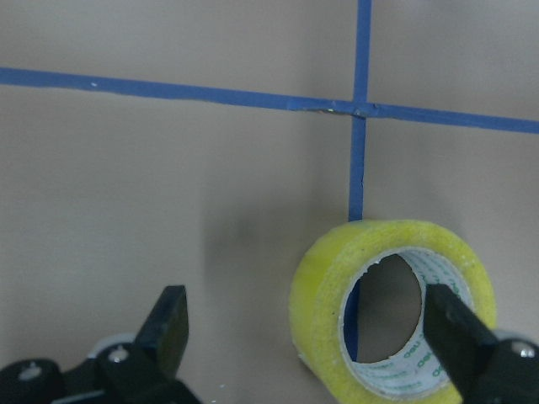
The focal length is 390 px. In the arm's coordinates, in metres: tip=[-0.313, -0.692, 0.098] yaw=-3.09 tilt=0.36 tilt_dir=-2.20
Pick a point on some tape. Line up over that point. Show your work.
Tape: at (410, 376)
Spot straight below the gripper: (264, 272)
Offset right in the image ≈ 0.081 m
Offset up in the image ≈ -0.060 m
Image right, in the arm's axes = (cos(yaw), sin(yaw)) = (cos(-3.09), sin(-3.09)) = (-0.999, -0.052)
Image up, in the arm's axes = (-sin(yaw), cos(yaw)) = (0.052, -0.999)
Move = offset right × image right + offset up × image up = 0.081 × (-0.999, -0.052) + (-0.060) × (0.052, -0.999) = (-0.084, 0.056) m
Target = tip + move = (-0.313, -0.692) + (-0.084, 0.056) = (-0.397, -0.636) m
Distance to move = √((-0.084)² + 0.056²) = 0.101 m
Lined up already (within 0.02 m)? 0.101 ≥ 0.02, so no
